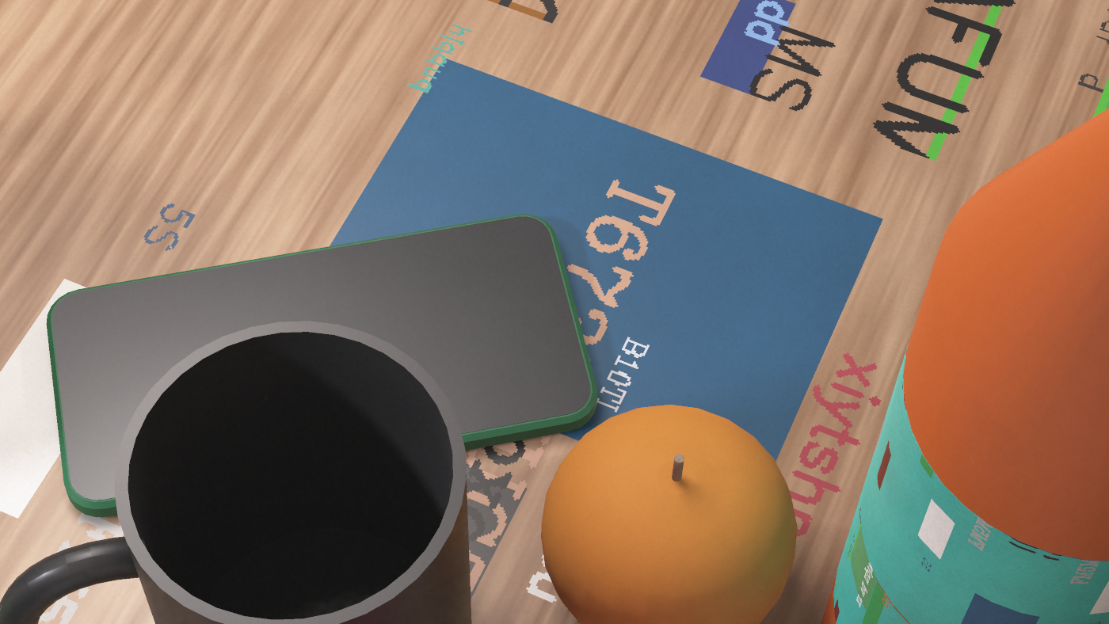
(1) At what distance from the camera does the surface at (596, 479) appear? I need it in mm. No need to be exact. Return JSON.
Solution: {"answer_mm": 533}
(2) Is the surface at (942, 571) further back in the scene than the surface at (299, 435)? Return JSON.
Solution: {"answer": false}
(3) Tell which is farther away: the surface at (832, 563) or the surface at (165, 410). Return JSON.
Solution: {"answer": "surface at (832, 563)"}
(4) Guess how far the surface at (556, 9) is from the lens. I need it in mm. No need to be exact. Return JSON.
Solution: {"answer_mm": 689}
(5) Could you estimate how far the surface at (384, 422) is from the camera? I need it in mm. No need to be exact. Return JSON.
Solution: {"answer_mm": 522}
(6) Distance, the surface at (556, 9) to the surface at (299, 435)? I need it in mm. No need to be exact. Return JSON.
Solution: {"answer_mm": 211}
